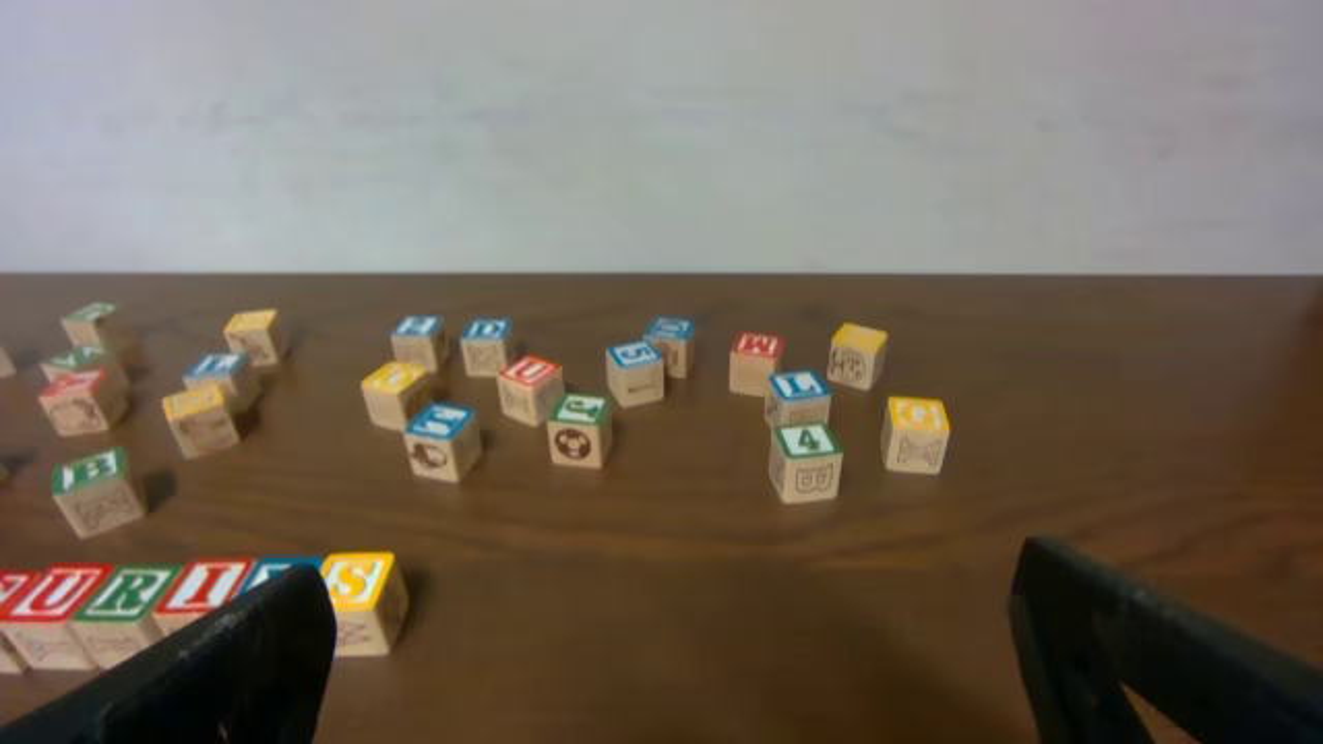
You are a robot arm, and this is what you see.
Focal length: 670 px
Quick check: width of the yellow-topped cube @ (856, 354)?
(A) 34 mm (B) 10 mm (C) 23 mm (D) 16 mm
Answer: A
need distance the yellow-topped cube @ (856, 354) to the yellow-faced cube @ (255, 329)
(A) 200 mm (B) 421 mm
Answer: B
